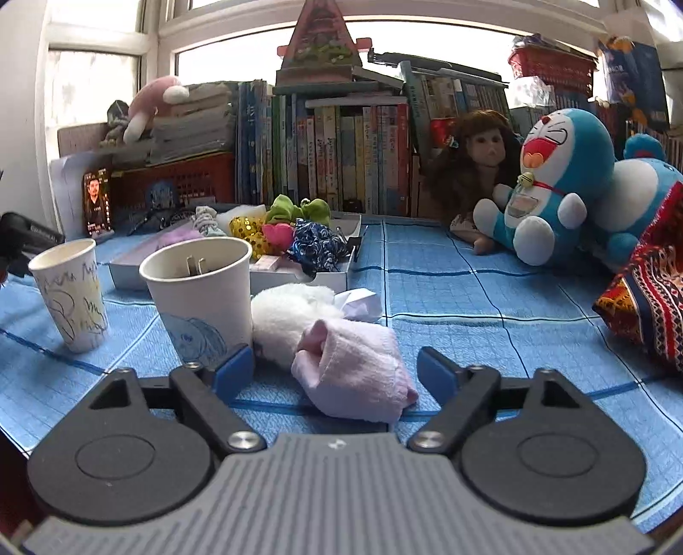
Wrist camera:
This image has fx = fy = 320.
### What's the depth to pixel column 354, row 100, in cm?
Roughly 56 cm

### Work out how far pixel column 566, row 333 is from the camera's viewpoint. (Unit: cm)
Roughly 24 cm

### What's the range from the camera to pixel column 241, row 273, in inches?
Roughly 7 in

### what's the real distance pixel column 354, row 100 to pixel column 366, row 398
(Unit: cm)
Roughly 57 cm

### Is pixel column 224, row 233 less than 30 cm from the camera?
Nope

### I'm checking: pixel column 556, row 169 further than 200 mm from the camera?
Yep

